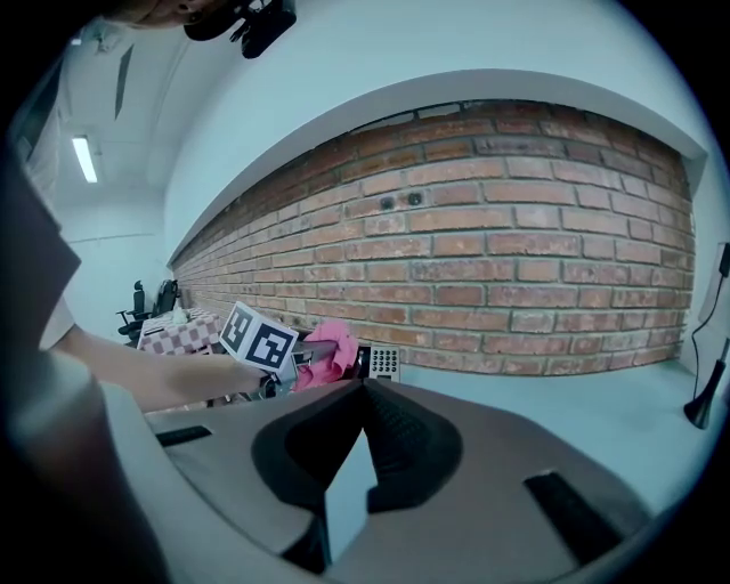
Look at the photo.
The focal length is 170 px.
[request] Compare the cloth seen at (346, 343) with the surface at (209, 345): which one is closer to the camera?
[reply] The cloth seen at (346, 343) is nearer.
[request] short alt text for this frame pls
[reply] Fisheye gripper view of a room with a brick wall
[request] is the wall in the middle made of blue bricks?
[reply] no, they're reddish-brown
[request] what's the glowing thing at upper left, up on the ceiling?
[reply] a light fixture
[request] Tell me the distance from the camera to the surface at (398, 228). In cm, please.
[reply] Around 40.4 cm.
